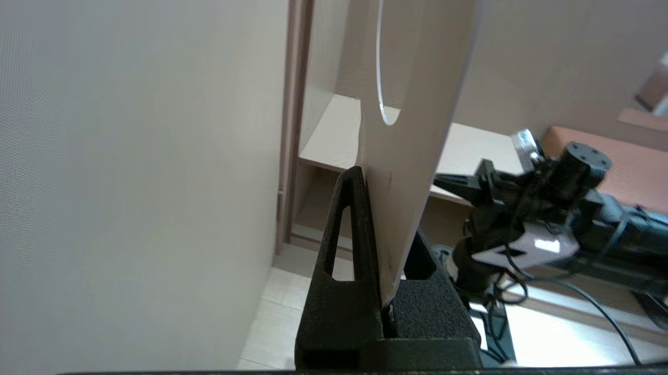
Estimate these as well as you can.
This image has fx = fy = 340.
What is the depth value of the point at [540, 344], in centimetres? From where the picture was taken, the point at [540, 344] is about 108.1 centimetres away.
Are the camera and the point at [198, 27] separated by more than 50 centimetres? nope
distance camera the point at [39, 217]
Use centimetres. From the viewpoint of this photo, the point at [39, 217] is 23.8 centimetres away.
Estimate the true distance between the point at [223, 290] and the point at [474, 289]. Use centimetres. Measured in 3D, the distance from the point at [223, 290] to the point at [474, 289] is 45.9 centimetres.
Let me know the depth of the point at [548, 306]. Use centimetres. The point at [548, 306] is at a depth of 119.9 centimetres.
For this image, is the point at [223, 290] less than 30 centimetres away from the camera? nope
